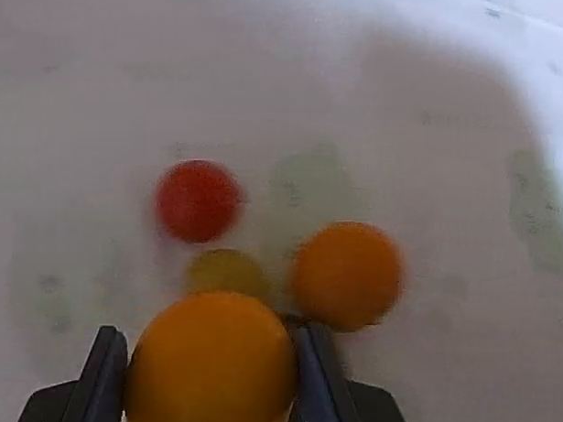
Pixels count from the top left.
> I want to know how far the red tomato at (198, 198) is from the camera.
Around 19.1 centimetres.
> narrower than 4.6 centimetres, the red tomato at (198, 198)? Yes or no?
yes
